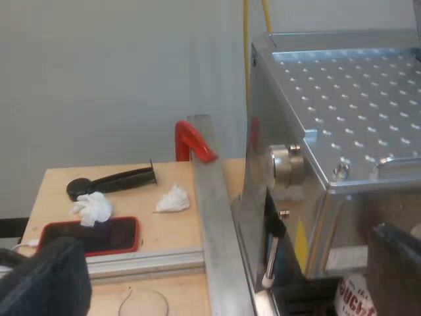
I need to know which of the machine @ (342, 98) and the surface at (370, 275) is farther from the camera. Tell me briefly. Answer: The machine @ (342, 98) lies farther out.
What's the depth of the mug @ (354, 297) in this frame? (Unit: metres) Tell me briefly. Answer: 0.434 metres from the camera.
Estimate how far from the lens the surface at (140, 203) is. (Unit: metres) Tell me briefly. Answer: The depth is 0.703 metres.
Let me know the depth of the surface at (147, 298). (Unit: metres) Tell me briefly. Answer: About 0.556 metres from the camera.
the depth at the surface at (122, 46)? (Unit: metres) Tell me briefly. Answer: 1.041 metres from the camera.
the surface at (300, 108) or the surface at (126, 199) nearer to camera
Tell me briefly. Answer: Should be the surface at (300, 108).
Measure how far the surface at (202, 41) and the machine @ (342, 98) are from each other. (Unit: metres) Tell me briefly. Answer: Approximately 0.775 metres.
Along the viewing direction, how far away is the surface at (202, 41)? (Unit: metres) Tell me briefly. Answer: I'd say 1.053 metres.
